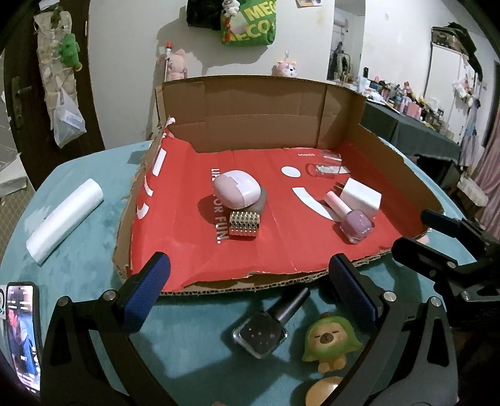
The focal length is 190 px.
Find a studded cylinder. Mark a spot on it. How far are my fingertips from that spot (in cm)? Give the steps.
Where the fingertips would meet: at (247, 249), depth ≈ 13.1 cm
Studded cylinder: at (244, 224), depth ≈ 19.3 cm
Forward = object depth − fingertip depth = 19.3 − 13.1 = 6.2 cm
Right of the fingertips ≈ -0.3 cm
Down from the fingertips ≈ -1.0 cm
Distance = √(forward² + right² + down²) = √(6.2² + (-0.3)² + (-1.0)²) = 6.3 cm
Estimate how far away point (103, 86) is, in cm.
90.1
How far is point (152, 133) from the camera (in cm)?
125.7
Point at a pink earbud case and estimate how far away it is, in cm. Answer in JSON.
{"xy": [237, 189], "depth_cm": 19.4}
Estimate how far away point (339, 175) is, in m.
0.31
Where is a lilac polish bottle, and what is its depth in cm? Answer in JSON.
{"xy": [353, 220], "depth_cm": 20.1}
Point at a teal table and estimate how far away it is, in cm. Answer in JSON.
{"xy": [194, 337], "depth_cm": 12.4}
